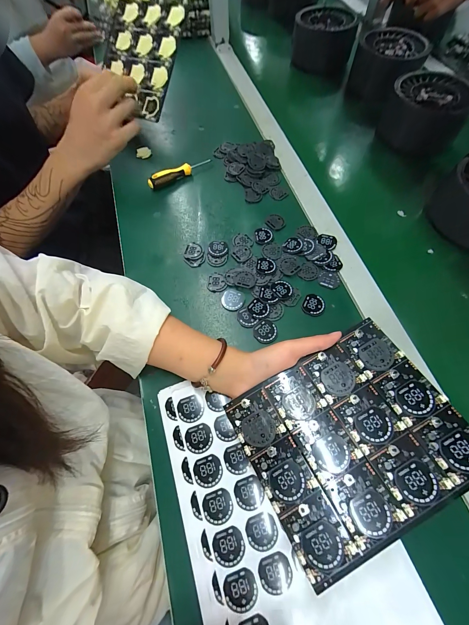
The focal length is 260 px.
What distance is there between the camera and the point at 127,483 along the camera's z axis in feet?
1.005

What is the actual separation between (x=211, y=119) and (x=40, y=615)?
828 mm

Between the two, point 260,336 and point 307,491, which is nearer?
point 307,491

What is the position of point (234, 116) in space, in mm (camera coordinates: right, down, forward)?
(0, -444, 595)

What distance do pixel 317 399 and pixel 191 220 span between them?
332 millimetres

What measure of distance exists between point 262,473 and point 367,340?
0.167 metres

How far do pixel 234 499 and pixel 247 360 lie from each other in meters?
0.141

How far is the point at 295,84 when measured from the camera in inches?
28.48

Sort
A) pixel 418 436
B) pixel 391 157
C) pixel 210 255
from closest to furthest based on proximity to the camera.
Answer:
1. pixel 418 436
2. pixel 210 255
3. pixel 391 157

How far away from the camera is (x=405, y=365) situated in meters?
0.250

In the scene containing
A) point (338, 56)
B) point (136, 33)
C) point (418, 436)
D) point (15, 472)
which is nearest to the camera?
point (15, 472)

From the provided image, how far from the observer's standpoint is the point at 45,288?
0.256 metres

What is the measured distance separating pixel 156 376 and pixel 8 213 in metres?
0.397

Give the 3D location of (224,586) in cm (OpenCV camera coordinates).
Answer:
(-0.8, 24.9, 22.5)

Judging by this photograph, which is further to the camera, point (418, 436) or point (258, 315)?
point (258, 315)

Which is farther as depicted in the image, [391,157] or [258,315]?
[391,157]

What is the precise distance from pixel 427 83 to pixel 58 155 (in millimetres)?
637

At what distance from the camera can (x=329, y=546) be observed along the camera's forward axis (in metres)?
0.199

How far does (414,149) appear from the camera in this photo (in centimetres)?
50.7

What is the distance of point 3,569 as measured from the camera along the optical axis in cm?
16.0

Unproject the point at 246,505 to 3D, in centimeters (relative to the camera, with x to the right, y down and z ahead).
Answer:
(1.3, 19.4, 25.1)

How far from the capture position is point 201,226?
1.378ft

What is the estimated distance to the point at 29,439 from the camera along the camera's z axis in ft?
0.609
